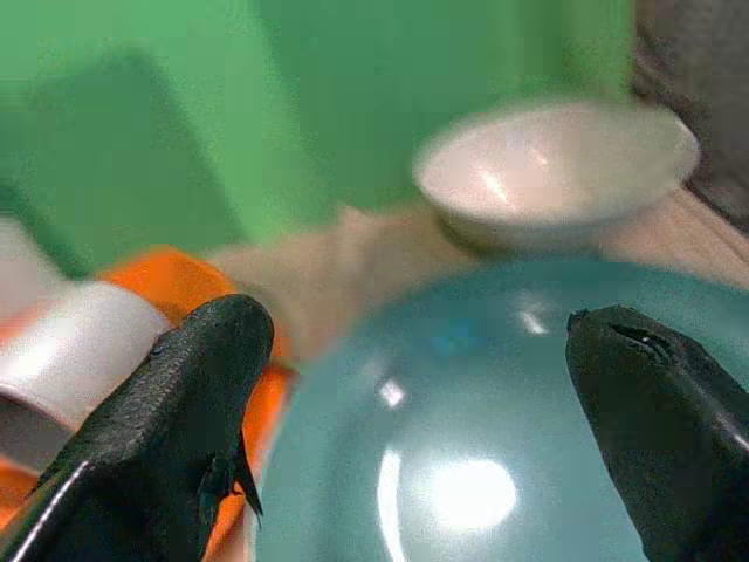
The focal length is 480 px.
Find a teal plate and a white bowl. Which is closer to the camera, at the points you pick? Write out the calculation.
Teal plate: pixel (435, 441), depth ~ 20.3 cm
White bowl: pixel (529, 178), depth ~ 33.1 cm
Depths: 20.3 < 33.1
Closer: teal plate
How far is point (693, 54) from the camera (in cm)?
45.8
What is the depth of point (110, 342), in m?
0.229
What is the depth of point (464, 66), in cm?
33.1
